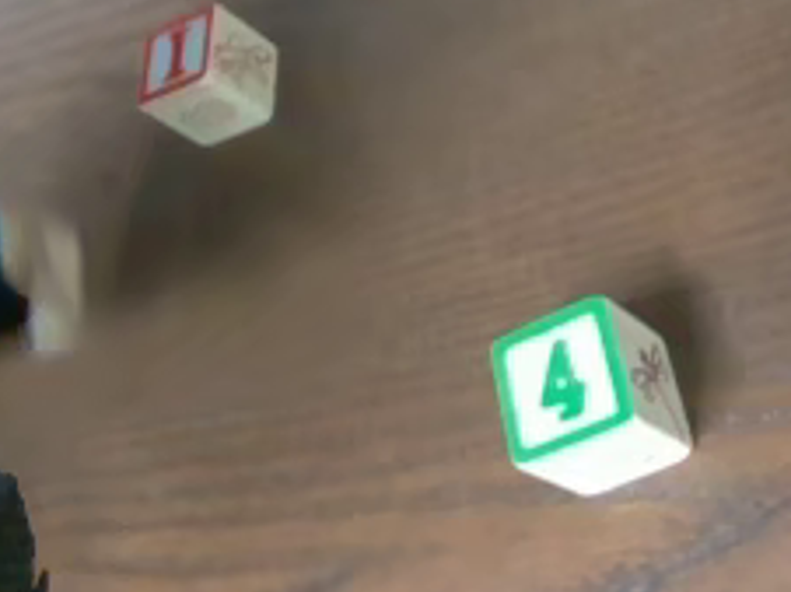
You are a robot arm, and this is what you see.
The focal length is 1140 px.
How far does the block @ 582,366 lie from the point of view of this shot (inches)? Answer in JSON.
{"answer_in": 9.3}
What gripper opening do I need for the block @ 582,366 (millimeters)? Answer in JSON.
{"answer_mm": 37}
